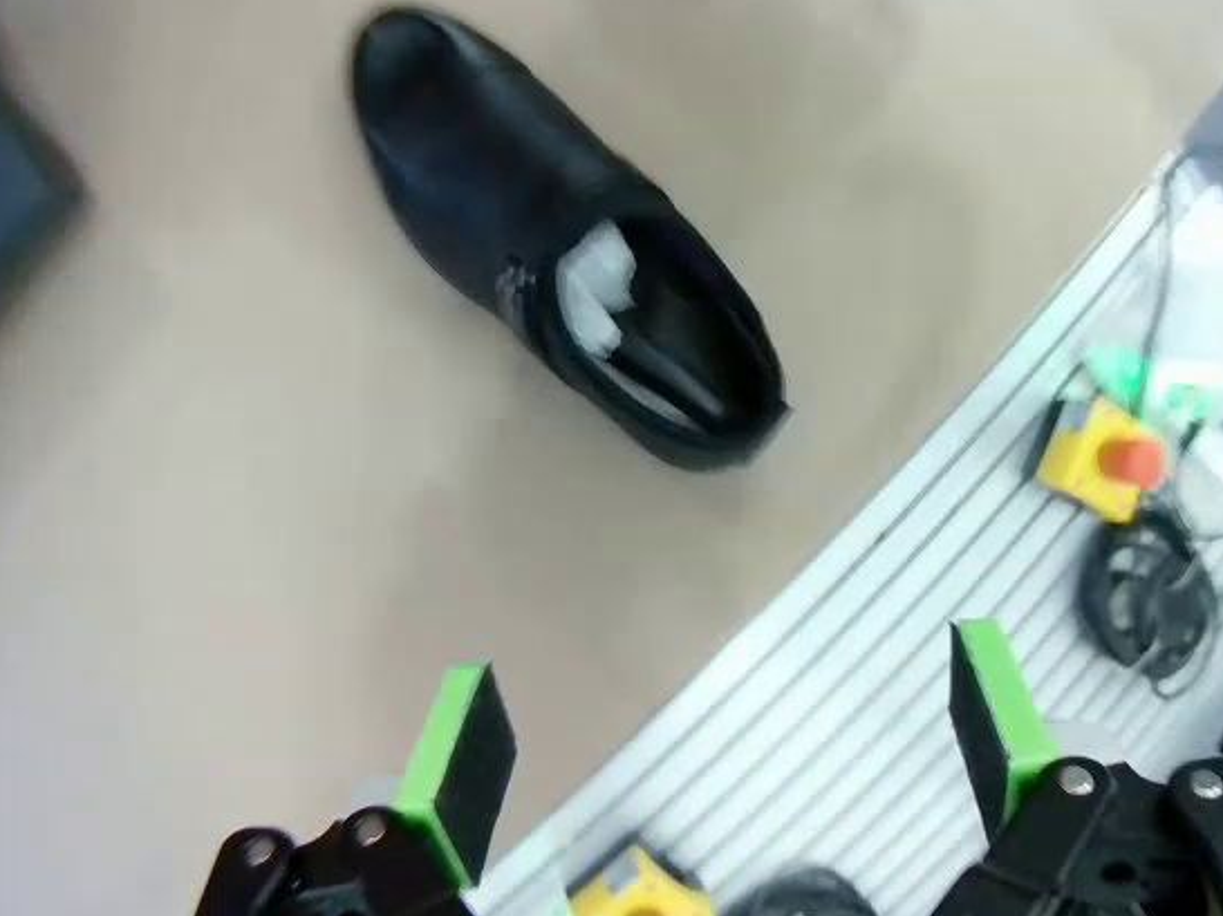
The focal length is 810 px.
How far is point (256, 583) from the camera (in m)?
0.354
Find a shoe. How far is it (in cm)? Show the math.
Position in the image: (538, 222)
Opposite edges: (493, 313), (628, 164)
Size in pixels = √((628 - 493)² + (313 - 164)²) = 201 px
True size ≈ 8.2 cm
Distance from the camera = focal length · true size / size in pixels = 810 · 8.2 / 201 = 33.0 cm
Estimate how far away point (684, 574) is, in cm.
40.9
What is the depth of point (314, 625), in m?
0.363
